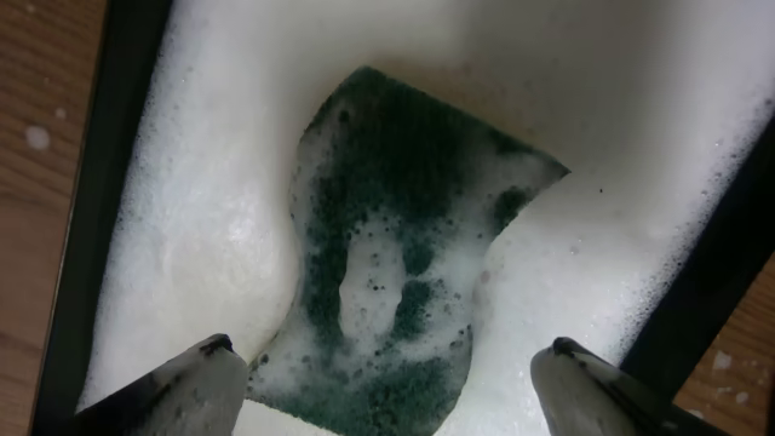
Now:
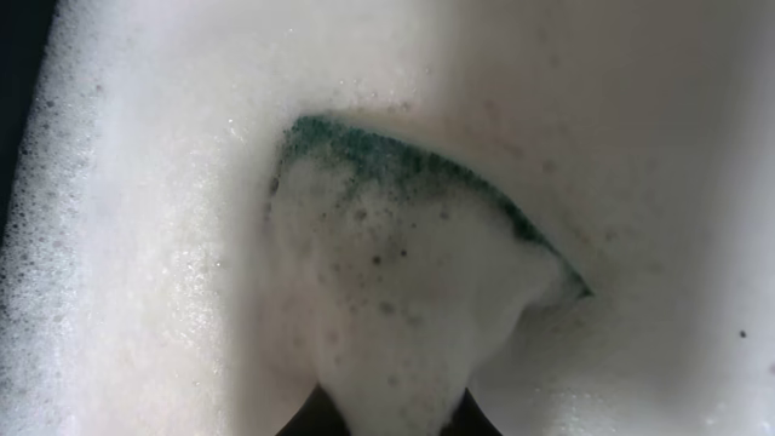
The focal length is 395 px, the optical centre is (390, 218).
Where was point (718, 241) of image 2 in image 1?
[588, 141]
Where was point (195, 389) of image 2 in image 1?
[243, 240]
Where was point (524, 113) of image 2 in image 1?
[472, 52]
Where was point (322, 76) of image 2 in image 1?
[343, 21]
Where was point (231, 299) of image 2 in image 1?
[272, 175]
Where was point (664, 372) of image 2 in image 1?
[555, 228]
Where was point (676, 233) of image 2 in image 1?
[563, 134]
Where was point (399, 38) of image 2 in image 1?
out of view
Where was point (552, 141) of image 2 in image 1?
[489, 71]
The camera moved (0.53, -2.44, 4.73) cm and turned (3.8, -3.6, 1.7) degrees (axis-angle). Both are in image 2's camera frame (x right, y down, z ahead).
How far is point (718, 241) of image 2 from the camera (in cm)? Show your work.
In image 1: (588, 141)
Lens distortion: small
With the camera's turn undone = (588, 141) rotated by (-3.8, 3.6, -1.7) degrees = (616, 159)
Shift in x = 616 - 718 = -102 px
Pixels from centre = 616 - 390 = 226 px
Depth = (focal length · move right - pixels from centre · move ahead) / shift = (395 · 0.53 - 226 · 4.73) / (-102) = (209.35 - 1068.98) / (-102) = -859.63 / (-102) = 8.4 cm
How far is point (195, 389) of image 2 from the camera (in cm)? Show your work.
In image 1: (243, 240)
Lens distortion: small
With the camera's turn undone = (243, 240) rotated by (-3.8, 3.6, -1.7) degrees = (271, 270)
Shift in y = 270 - 389 = -119 px
Pixels from centre = 270 - 218 = 52 px
Depth = (focal length · move down - pixels from centre · move ahead) / shift = (395 · (-2.44) - 52 · 4.73) / (-119) = (-963.8 - 245.96) / (-119) = -1209.76 / (-119) = 10.2 cm
